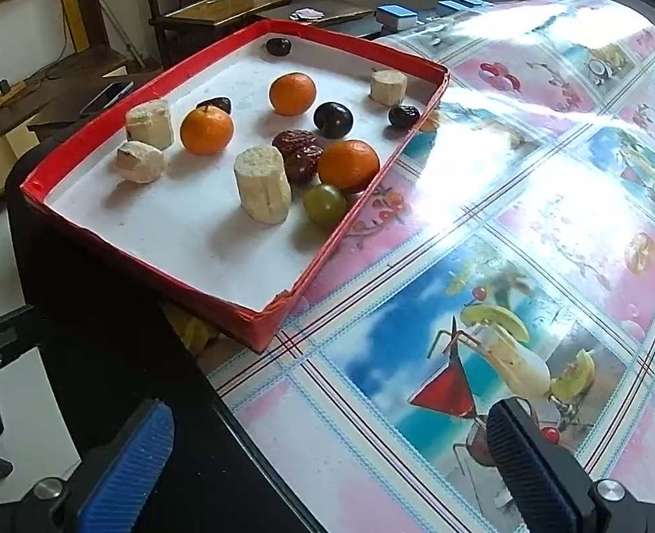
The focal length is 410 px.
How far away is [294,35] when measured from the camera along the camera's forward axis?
369 mm

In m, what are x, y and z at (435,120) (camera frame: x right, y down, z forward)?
(0.089, -0.123, 0.321)

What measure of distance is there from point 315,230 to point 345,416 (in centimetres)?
10.5

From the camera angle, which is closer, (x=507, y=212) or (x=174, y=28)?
(x=507, y=212)

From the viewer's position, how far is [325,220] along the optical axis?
0.732ft

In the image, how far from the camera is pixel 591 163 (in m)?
0.300

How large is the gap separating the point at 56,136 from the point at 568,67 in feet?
1.768

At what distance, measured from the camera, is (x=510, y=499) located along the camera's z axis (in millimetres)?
147

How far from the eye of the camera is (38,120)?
35.48 inches

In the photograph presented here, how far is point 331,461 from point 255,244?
12.0 centimetres

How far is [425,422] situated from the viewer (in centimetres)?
17.2

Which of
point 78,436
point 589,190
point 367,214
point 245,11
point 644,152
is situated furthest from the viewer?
point 245,11

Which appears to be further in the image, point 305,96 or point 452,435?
point 305,96

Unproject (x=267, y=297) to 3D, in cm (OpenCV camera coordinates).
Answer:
(-3.0, 1.5, 20.3)

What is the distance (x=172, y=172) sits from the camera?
257mm

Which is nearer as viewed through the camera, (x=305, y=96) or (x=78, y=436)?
(x=78, y=436)

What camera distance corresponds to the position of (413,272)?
0.734 ft

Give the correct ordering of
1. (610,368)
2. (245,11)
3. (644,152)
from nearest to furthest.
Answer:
(610,368) → (644,152) → (245,11)

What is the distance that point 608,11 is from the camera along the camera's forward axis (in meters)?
0.423

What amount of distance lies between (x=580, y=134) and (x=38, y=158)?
502 mm

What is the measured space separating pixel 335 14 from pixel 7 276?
146.2 cm

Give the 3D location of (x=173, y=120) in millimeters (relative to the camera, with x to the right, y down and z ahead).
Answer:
(-123, -119, 299)

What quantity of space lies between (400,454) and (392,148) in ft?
0.684
